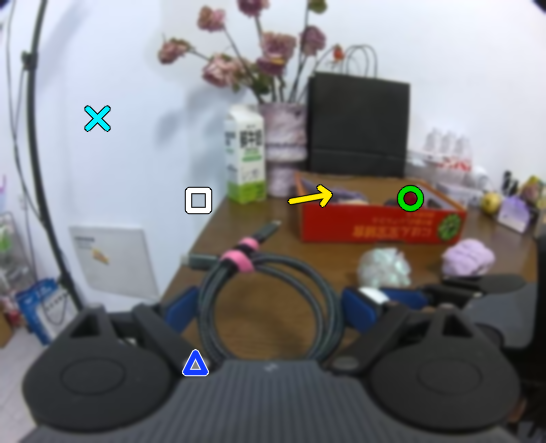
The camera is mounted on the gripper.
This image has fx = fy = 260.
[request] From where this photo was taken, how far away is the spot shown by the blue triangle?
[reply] About 5.9 centimeters.
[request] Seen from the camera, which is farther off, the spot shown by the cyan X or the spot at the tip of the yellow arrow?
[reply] The spot shown by the cyan X.
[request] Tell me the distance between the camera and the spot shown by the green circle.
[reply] About 44.2 centimeters.
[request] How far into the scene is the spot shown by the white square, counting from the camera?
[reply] About 78.0 centimeters.
